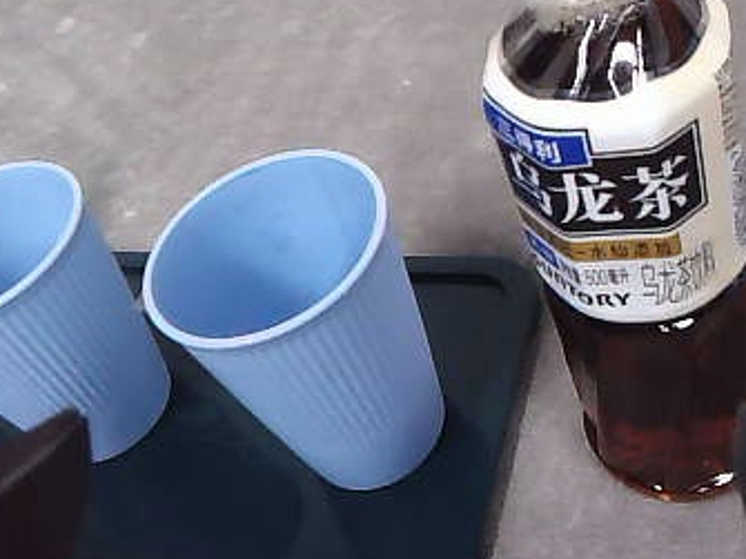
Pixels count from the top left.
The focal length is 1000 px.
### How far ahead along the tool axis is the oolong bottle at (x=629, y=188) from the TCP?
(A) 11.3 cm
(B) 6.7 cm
A

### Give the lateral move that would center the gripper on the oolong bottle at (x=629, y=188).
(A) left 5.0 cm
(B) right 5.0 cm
B

